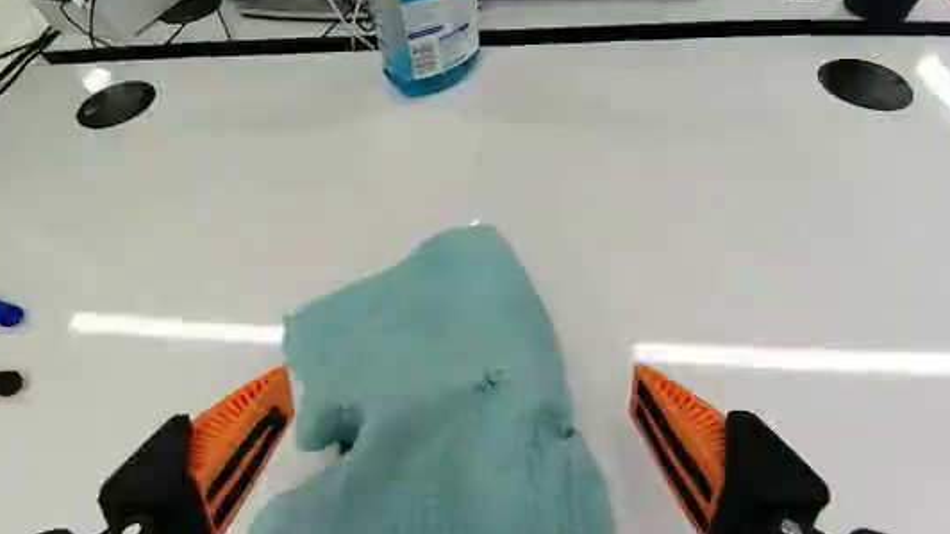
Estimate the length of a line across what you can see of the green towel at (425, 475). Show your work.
Actual span ≈ 18.0 cm
Edge pixels: (251, 532), (572, 428)
Apparent span = sqrt((572 - 251)^2 + (532 - 428)^2) = 337 px
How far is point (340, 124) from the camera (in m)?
0.449
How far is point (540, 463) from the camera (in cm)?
22.2
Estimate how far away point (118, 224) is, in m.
0.389
